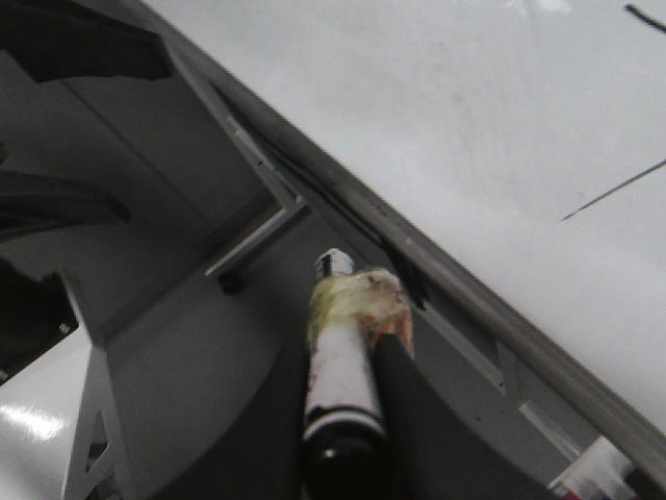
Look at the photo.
Input: How far is the spot at pixel [341, 370] from me, looking through this camera, in centimeters? Format: JSON
Output: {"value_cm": 9.3}
Input: What's the distance from my viewpoint to the spot at pixel [238, 294], in centimeters? Format: JSON
Output: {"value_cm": 139.4}
Input: Which of these two is further from the camera: the spot at pixel [274, 277], the spot at pixel [349, 460]? Format: JSON
Output: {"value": "spot at pixel [274, 277]"}
